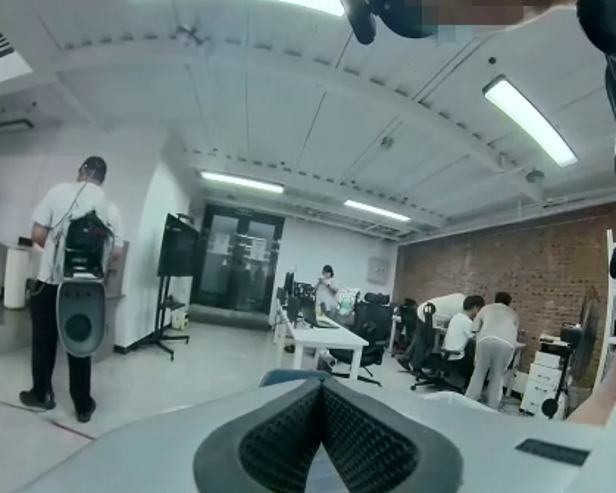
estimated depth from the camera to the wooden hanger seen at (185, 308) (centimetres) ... not in view
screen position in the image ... (181, 249)
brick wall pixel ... (524, 270)
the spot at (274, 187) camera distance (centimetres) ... 299
